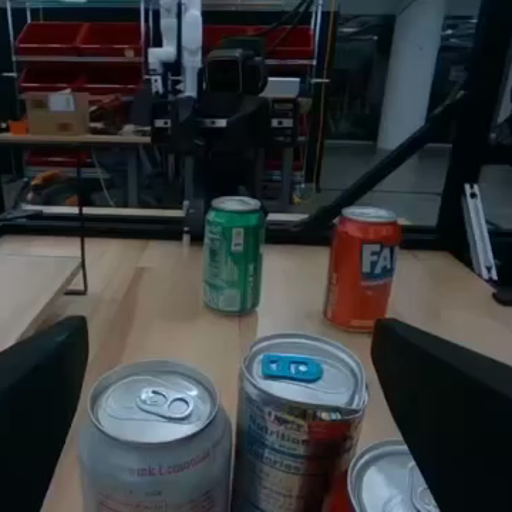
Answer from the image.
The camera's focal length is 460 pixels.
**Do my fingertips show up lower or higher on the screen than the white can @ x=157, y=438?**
higher

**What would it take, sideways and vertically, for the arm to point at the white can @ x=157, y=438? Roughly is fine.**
left: 1 in, down: 3 in

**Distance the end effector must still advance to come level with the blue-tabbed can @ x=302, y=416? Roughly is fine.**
2 in

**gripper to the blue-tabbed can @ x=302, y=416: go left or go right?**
right

